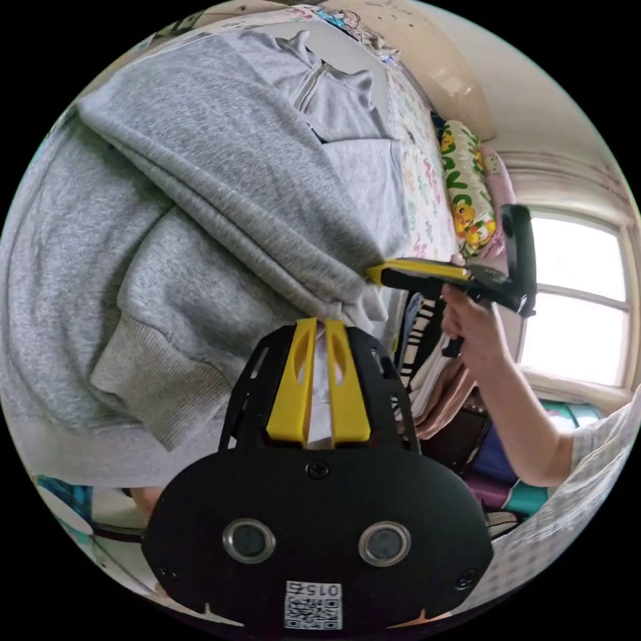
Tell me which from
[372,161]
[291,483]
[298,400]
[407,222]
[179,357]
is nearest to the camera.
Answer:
[291,483]

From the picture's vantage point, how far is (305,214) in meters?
0.182

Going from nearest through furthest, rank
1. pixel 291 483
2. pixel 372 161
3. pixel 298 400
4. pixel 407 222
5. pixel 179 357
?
pixel 291 483 < pixel 298 400 < pixel 179 357 < pixel 372 161 < pixel 407 222

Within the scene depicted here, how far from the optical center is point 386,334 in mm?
377

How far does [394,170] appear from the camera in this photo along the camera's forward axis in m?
0.328

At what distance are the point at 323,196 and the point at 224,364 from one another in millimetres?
202

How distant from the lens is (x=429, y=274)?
0.189 m

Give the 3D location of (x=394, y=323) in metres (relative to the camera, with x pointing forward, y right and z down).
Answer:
(0.390, 0.159, -0.005)

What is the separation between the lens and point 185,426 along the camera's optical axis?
10.2 cm

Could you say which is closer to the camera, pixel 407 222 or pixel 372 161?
pixel 372 161

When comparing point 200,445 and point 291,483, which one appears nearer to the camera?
point 291,483

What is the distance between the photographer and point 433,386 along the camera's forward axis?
16.11 inches

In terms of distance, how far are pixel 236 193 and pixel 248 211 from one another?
0.073ft

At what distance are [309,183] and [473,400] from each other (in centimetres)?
127.0

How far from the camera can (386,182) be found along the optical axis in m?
0.307

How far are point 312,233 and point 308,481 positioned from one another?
0.687 ft

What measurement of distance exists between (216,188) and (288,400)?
167 millimetres

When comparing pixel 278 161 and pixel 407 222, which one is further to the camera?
pixel 407 222

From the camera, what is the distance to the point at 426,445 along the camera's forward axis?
0.924m

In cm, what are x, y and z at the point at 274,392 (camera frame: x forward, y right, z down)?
(7.3, -1.9, 2.7)

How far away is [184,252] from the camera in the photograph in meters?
0.118

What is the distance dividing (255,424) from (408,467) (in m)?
0.054

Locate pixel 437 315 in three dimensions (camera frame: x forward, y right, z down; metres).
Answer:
(0.424, 0.295, -0.027)
